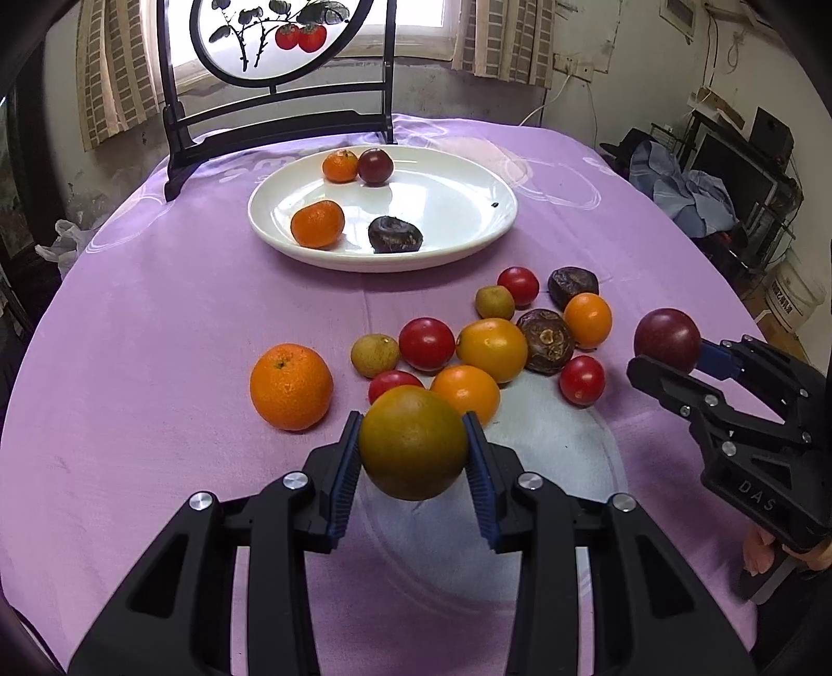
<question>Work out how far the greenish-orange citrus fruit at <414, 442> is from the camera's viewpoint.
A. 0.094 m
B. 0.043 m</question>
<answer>A</answer>
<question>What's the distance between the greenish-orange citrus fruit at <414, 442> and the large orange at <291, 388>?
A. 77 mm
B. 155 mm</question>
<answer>A</answer>
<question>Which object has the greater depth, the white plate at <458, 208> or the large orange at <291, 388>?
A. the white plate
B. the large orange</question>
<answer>A</answer>
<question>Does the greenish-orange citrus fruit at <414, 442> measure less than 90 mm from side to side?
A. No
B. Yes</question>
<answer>B</answer>
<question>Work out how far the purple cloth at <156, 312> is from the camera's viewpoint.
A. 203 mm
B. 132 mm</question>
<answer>A</answer>
